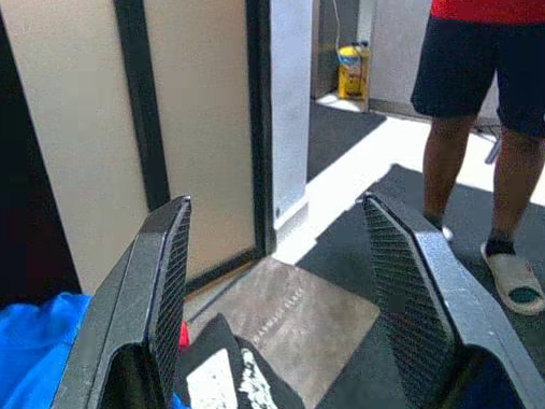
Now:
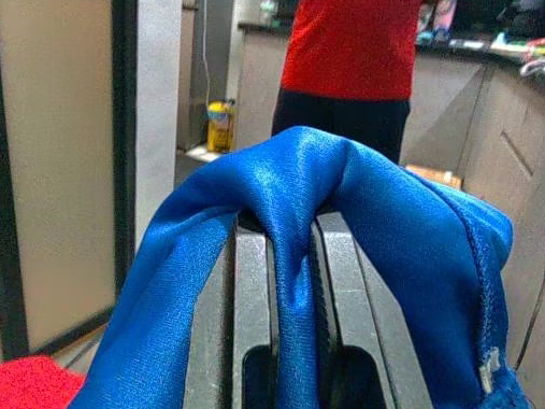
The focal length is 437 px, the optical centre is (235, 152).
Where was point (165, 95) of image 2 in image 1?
[298, 37]
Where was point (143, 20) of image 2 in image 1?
out of view
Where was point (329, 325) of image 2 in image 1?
on the gripper
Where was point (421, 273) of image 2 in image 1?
out of view
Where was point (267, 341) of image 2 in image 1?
out of view
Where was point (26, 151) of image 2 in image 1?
[171, 99]
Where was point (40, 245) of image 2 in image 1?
[187, 189]
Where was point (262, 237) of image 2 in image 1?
out of view
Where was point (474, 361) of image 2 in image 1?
out of view
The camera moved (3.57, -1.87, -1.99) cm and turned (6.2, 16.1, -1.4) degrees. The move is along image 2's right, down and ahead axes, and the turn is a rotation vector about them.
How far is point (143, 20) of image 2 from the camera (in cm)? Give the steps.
In image 1: out of view, so can't triangulate
Depth ≈ 105.8 cm
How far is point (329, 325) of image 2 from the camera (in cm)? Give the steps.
In image 1: it moves with the camera, so can't triangulate
Depth ≈ 7.1 cm
